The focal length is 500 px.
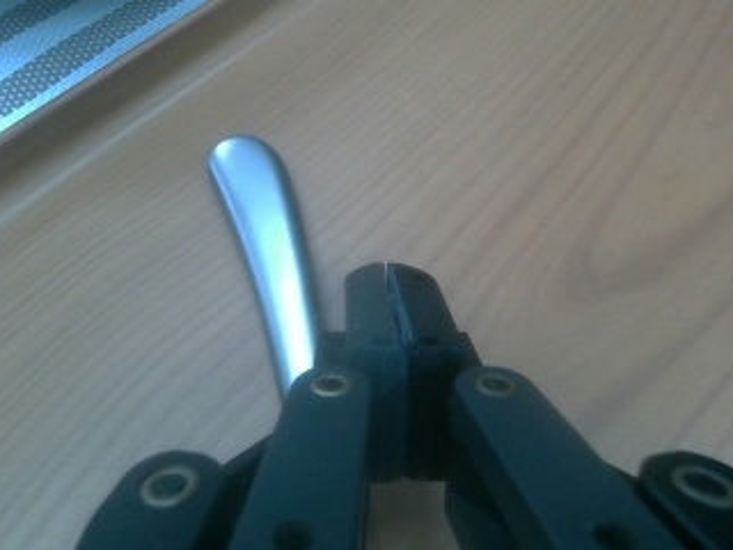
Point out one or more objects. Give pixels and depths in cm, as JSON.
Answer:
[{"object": "metal utensil handle", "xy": [259, 225], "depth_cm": 11.8}]

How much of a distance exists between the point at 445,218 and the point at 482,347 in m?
0.034

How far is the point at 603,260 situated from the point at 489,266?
0.098 feet

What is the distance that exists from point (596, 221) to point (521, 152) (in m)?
0.027

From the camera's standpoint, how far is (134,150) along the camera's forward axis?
125mm

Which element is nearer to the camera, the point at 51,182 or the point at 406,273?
the point at 406,273

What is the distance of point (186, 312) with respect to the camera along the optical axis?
11.1 centimetres

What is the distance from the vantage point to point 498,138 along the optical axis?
139mm

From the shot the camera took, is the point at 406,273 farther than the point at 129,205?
No

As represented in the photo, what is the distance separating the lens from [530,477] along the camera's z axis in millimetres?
55

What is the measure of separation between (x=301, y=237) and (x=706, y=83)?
0.438 feet

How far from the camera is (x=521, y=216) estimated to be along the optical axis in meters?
0.130

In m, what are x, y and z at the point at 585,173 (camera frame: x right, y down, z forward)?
(0.059, -0.028, 0.138)

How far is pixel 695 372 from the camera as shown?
4.73 inches

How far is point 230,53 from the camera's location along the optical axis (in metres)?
0.139

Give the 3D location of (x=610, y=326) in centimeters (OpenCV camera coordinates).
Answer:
(5.8, 1.2, 12.2)

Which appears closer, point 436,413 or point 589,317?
point 436,413

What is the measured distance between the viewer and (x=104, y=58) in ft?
0.460
